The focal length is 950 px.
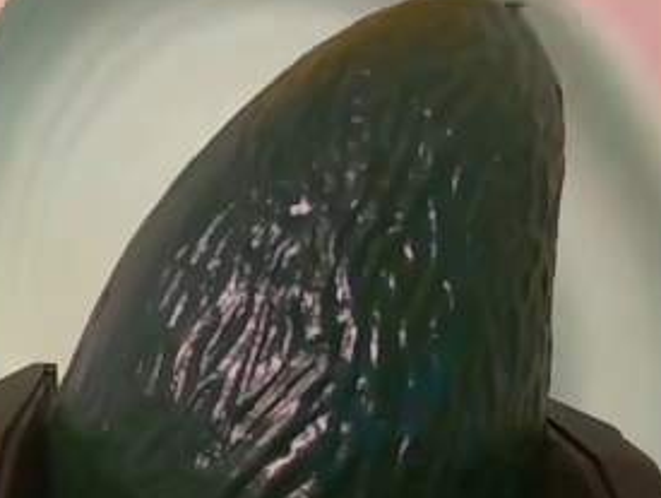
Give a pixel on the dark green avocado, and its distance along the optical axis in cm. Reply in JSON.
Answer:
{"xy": [306, 261], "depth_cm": 9.5}

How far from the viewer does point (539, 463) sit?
0.347ft

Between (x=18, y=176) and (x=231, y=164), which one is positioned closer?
(x=231, y=164)

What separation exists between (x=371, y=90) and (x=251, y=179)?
0.62 inches

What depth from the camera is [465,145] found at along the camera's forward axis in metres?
0.102

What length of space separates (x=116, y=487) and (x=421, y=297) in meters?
0.036

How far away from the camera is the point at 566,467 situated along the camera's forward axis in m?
0.104

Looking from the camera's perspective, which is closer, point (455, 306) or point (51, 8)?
point (455, 306)

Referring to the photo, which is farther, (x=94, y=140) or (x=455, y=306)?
(x=94, y=140)

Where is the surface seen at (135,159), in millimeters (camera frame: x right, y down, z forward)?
(-44, -20, 213)

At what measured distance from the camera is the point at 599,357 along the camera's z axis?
162 mm

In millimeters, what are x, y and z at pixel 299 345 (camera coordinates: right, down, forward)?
(-3, 9, 92)

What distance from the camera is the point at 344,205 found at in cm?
9.7

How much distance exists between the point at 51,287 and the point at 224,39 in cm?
7.6

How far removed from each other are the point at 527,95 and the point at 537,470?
41mm

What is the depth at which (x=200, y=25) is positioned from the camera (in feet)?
0.657

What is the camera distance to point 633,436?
0.161 meters

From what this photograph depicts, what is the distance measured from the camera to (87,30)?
213 millimetres
